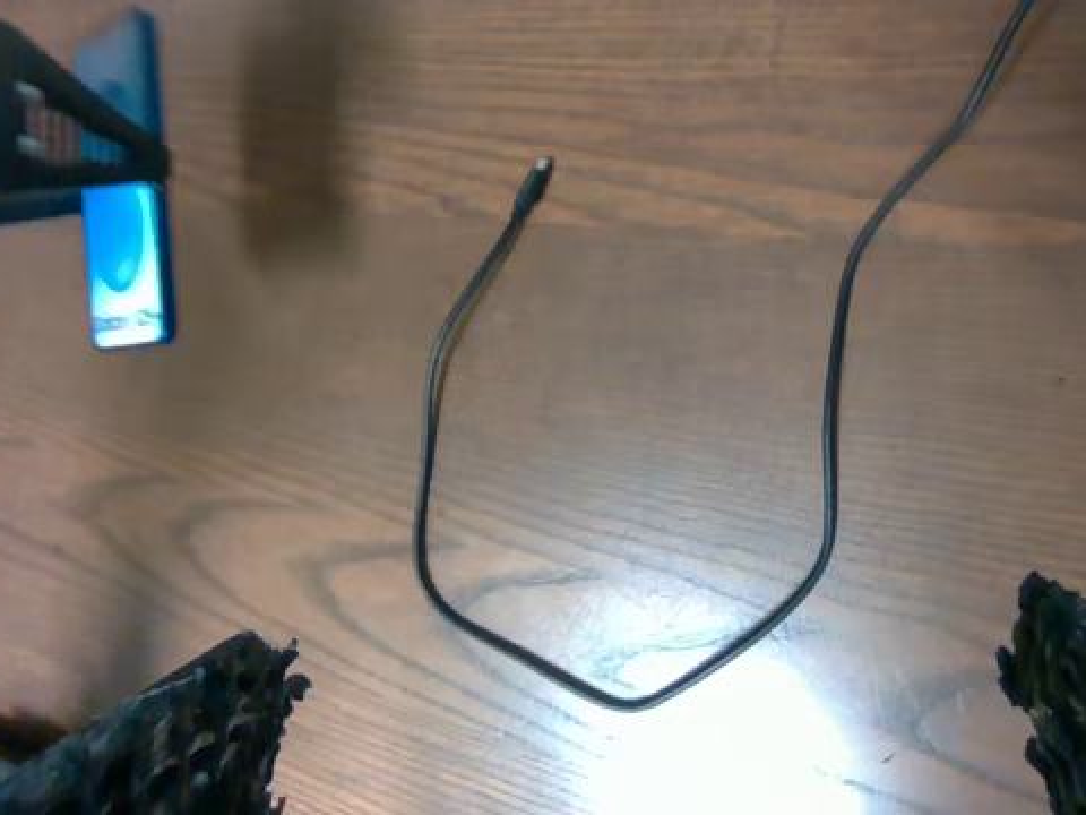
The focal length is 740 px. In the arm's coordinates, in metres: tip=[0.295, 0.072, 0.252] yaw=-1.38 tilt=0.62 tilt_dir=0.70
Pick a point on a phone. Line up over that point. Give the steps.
Phone: pixel (123, 207)
Spot straight below the gripper: (804, 536)
Gap right in the image: about -0.299 m
Gap up in the image: about 0.150 m
Image right, in the arm's axes = (cos(yaw), sin(yaw)) = (cos(-1.38), sin(-1.38)) = (0.190, -0.982)
Image up, in the arm's axes = (-sin(yaw), cos(yaw)) = (0.982, 0.190)
Move = gap right * image right + gap up * image up = -0.299 * (0.190, -0.982) + 0.150 * (0.982, 0.190) = (0.090, 0.322) m
Goal = tip + move = (0.295, 0.072) + (0.090, 0.322) = (0.385, 0.394) m
Length of the move = sqrt(0.090^2 + 0.322^2) = 0.334 m
Lined up already (within 0.02 m)? 0.334 >= 0.02, so no
